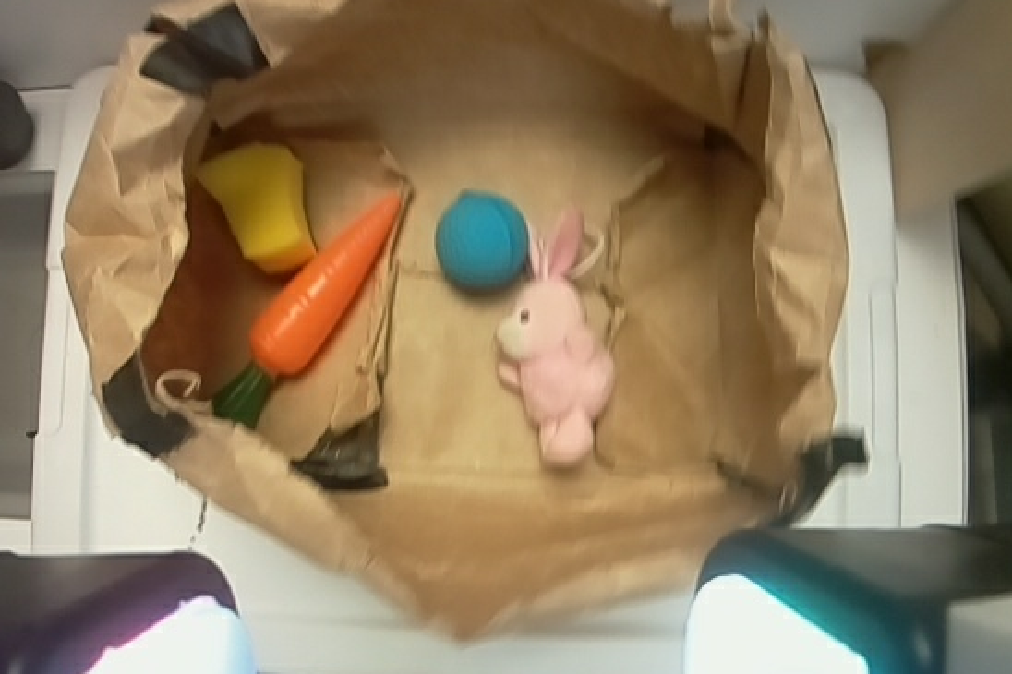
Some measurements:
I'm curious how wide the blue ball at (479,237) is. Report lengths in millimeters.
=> 40
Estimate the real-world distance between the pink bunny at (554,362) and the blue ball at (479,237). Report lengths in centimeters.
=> 6.1
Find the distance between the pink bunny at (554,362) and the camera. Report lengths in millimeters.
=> 253
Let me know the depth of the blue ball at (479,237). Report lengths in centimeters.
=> 25.2
